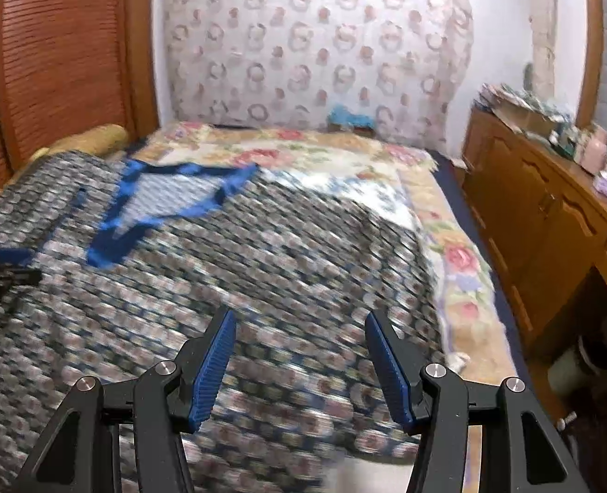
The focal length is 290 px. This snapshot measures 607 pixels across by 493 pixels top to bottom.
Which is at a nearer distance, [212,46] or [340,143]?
[340,143]

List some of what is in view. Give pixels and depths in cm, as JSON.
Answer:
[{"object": "bed", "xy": [460, 257], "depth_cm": 67.4}]

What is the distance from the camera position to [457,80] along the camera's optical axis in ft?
4.909

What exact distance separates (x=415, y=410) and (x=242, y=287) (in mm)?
177

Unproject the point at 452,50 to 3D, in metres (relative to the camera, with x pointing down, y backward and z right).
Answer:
(-1.286, -1.365, 0.997)

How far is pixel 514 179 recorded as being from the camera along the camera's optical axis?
3.693ft

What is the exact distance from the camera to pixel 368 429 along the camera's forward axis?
139 mm

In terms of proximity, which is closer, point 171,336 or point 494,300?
point 171,336

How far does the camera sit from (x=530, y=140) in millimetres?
997

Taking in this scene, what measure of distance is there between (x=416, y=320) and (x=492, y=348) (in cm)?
41.0

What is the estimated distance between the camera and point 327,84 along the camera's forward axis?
172.5 cm

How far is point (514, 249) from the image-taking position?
1.108 meters

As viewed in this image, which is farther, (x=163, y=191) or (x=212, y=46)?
(x=212, y=46)

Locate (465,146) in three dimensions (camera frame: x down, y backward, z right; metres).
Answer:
(-0.724, -1.761, 1.191)

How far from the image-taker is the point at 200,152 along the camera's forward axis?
116.5 centimetres

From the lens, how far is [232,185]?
0.347 meters

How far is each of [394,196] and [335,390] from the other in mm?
281

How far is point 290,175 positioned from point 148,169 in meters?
0.237
